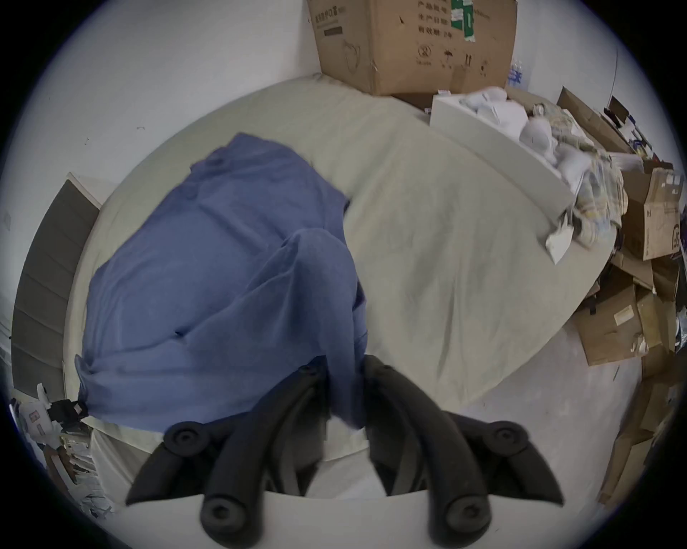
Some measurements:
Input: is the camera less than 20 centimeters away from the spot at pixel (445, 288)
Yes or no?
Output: Yes
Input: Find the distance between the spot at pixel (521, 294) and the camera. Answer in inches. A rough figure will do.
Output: 6 inches, roughly.
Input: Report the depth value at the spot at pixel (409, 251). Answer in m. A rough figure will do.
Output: The depth is 0.19 meters.
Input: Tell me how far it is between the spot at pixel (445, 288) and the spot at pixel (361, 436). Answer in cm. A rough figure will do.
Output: Close to 14 centimeters.
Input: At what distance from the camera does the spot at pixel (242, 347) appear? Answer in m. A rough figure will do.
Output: The camera is 0.16 meters from the spot at pixel (242, 347).
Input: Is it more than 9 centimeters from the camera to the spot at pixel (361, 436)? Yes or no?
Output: Yes
